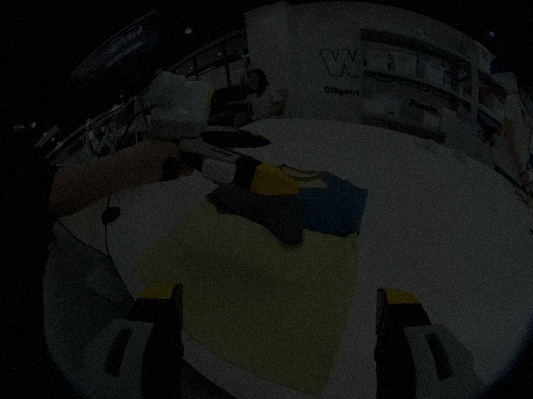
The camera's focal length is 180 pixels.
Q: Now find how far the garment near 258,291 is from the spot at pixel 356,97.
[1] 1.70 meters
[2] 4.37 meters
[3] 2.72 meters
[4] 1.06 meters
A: [3] 2.72 meters
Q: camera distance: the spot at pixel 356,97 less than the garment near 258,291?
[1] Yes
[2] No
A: [2] No
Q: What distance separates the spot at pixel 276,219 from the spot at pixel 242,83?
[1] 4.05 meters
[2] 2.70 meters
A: [2] 2.70 meters
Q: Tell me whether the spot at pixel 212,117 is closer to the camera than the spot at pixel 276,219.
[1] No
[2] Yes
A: [1] No
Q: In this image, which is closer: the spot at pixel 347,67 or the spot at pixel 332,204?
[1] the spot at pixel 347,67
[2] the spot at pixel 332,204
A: [2] the spot at pixel 332,204
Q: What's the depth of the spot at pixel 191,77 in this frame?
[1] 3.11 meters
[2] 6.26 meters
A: [1] 3.11 meters
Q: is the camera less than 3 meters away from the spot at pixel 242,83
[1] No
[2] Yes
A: [2] Yes
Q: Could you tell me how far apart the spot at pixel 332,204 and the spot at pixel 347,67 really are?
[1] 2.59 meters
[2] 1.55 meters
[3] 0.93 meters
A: [1] 2.59 meters
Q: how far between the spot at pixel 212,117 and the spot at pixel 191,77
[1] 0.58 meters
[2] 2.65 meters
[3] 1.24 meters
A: [2] 2.65 meters
